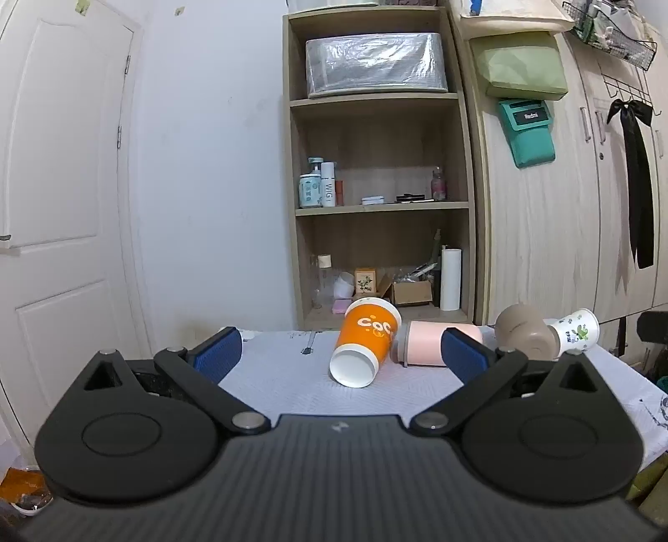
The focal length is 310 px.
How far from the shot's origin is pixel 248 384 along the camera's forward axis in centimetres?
38.7

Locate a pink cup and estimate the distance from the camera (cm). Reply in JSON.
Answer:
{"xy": [422, 342], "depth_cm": 40.1}

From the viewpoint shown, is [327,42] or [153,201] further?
[153,201]

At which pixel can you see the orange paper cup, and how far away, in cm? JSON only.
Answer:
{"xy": [365, 340], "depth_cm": 38.4}

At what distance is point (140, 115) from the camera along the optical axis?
1159 millimetres

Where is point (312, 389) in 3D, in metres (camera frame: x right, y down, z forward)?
(-0.032, 0.169, 0.373)

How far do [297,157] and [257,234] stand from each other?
462 millimetres

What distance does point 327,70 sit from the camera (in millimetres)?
734

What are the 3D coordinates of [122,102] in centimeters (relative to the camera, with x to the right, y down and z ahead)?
(-100.3, -72.4, 105.9)

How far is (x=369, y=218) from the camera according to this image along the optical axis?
1.078 meters

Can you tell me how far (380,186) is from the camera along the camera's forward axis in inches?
41.79

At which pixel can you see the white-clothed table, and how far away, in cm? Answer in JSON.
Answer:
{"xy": [284, 384], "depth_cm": 38.8}

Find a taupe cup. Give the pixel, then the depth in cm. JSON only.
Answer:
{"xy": [524, 334], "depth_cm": 33.5}

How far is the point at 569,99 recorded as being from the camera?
0.620 m

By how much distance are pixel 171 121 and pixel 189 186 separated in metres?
0.329

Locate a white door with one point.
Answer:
[63,188]

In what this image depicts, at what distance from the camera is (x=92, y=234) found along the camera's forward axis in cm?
96.3

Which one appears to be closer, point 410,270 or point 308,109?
point 308,109

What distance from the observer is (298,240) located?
84.9 cm

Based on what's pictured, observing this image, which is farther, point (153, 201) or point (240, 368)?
point (153, 201)

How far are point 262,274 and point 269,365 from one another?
0.821 metres

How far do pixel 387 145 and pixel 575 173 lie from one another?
0.640m
